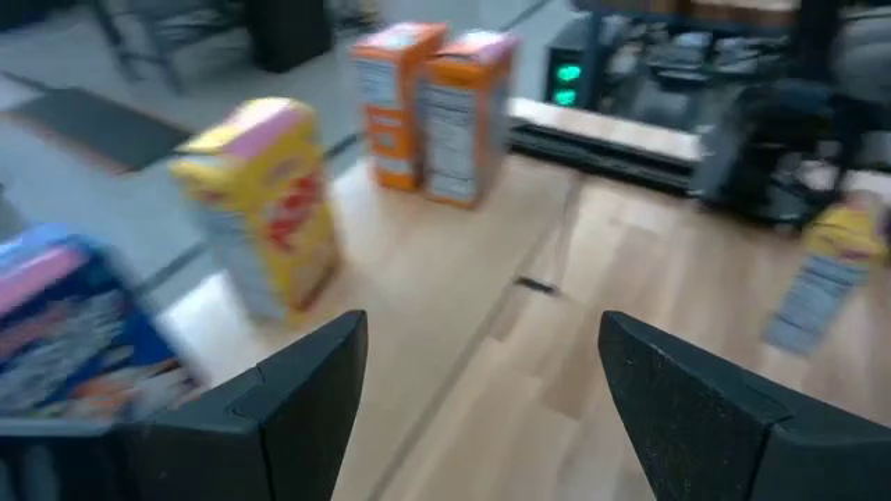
Input: Moving sideways, through which edge could the blue cereal box located at 91,368 leave the frame after the shorter trip: left or right?
1. left 2. right
Output: 1
Input: If the yellow box located at 248,171 must leave the photo by the nearest side, which way does it travel, right or left?
1. left 2. right
Output: 1
